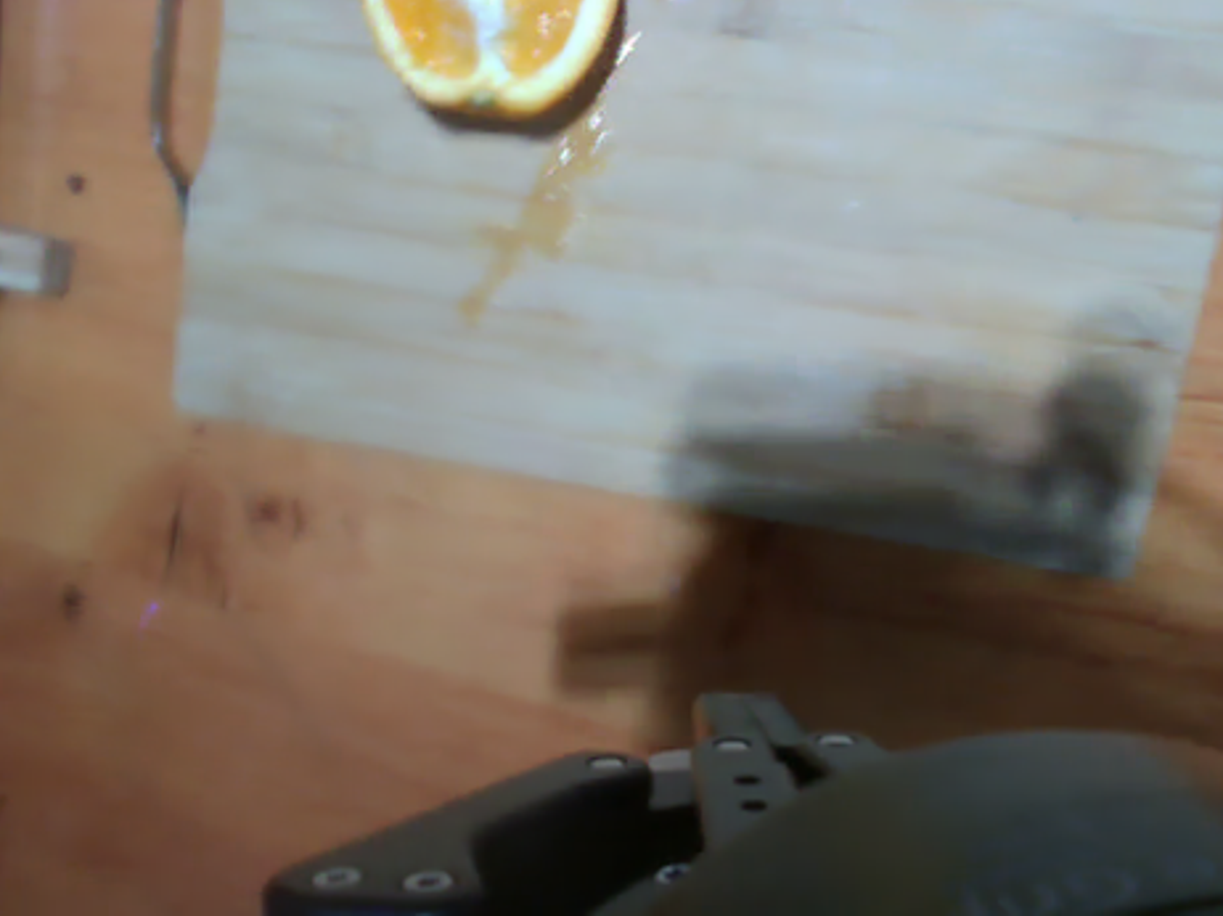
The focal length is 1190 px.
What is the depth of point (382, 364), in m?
0.419
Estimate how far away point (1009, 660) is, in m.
0.410
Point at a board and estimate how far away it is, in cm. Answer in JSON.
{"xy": [795, 292], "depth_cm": 39.0}
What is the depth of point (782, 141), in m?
0.382
